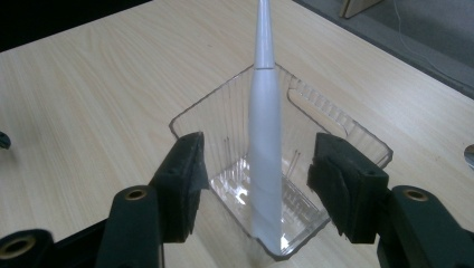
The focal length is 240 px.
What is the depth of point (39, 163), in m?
0.26
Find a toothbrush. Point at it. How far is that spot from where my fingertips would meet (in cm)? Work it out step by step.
Where the fingertips would meet: pixel (255, 148), depth ~ 11.2 cm
Toothbrush: pixel (264, 108), depth ~ 16.5 cm
Forward = object depth - fingertip depth = 16.5 - 11.2 = 5.3 cm
Right of the fingertips ~ 1.0 cm
Down from the fingertips ~ -2.3 cm
Straight-line distance = sqrt(forward**2 + right**2 + down**2) = sqrt(5.3**2 + 1.0**2 + (-2.3)**2) = 5.9 cm
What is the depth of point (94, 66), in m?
0.35
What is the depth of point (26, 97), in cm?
31.8
